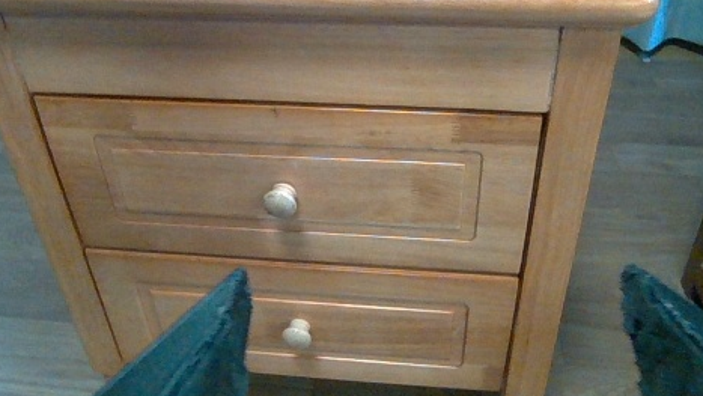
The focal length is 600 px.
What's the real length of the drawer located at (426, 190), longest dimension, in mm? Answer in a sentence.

Based on the photo, the length of the drawer located at (426, 190) is estimated at 364 mm.

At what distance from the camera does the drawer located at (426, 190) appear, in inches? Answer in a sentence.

The drawer located at (426, 190) is at a depth of 17.4 in.

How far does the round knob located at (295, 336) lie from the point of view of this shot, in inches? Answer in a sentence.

The range from the camera to the round knob located at (295, 336) is 20.4 in.

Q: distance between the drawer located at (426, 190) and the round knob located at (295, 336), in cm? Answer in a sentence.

The vector from the drawer located at (426, 190) to the round knob located at (295, 336) has a length of 18.7 cm.

